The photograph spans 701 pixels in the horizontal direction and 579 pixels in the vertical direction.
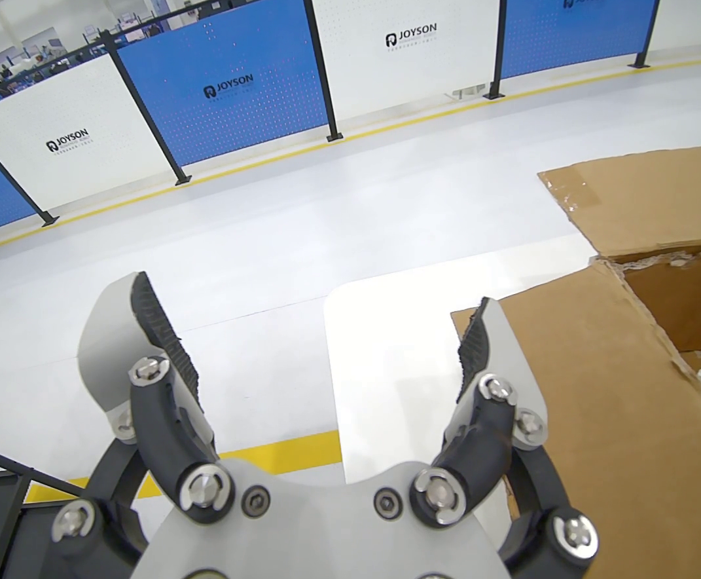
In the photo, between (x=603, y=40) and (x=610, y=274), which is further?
(x=603, y=40)

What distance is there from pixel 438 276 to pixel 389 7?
265.4cm

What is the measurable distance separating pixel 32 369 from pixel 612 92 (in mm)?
4471

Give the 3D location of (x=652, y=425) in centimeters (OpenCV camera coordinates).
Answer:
(17.4, 7.8, 18.3)

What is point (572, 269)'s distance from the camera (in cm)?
46.1

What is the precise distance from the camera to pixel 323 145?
275.4 cm

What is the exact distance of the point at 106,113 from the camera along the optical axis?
2.22 meters

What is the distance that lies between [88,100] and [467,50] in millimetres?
3034

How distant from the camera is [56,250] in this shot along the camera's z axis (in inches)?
87.69

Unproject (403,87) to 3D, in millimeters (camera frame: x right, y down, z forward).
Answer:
(446, -1686, 2604)

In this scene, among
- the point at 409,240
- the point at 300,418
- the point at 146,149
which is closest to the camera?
the point at 300,418

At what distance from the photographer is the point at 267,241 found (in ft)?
6.15

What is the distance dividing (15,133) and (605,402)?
146.64 inches

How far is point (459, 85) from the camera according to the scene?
8.823ft

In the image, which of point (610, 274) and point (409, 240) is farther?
point (409, 240)

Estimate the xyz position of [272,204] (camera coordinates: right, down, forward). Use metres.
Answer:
(-0.549, -0.600, 2.173)

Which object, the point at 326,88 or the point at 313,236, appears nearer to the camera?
the point at 313,236

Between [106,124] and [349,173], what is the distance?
2041mm

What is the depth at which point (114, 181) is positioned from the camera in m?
2.59

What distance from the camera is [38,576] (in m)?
0.73

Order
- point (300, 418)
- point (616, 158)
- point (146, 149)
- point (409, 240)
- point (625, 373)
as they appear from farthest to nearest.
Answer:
point (146, 149), point (409, 240), point (300, 418), point (616, 158), point (625, 373)

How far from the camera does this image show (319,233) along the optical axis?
1.85 metres

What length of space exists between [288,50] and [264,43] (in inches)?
7.40
